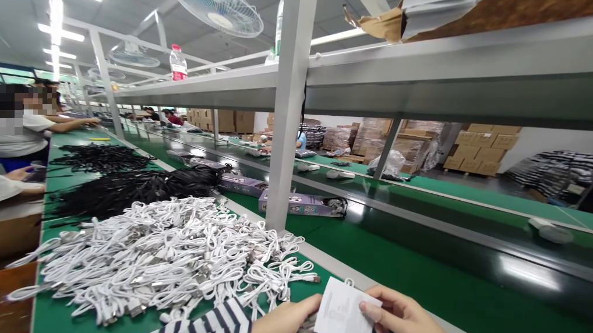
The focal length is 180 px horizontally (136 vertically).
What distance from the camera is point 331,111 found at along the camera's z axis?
1.145m

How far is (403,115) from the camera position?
909 millimetres

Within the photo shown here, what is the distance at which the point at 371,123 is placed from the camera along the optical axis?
5125mm

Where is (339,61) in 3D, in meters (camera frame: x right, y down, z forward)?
(0.070, -0.227, 0.309)

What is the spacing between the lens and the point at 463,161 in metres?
4.511

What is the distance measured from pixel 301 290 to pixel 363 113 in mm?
1138

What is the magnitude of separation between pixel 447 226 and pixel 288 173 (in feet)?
1.938

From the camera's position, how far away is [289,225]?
1.852 feet

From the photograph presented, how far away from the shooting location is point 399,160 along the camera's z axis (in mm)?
953

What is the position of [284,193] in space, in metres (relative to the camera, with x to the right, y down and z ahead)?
(-0.027, 0.082, 0.420)

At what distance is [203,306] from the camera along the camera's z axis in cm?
27.7

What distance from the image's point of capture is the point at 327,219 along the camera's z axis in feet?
1.899

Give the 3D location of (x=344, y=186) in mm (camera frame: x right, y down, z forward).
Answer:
(293, 163, 1091)

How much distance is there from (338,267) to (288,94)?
17.98 inches

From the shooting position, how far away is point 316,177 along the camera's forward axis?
1032 millimetres
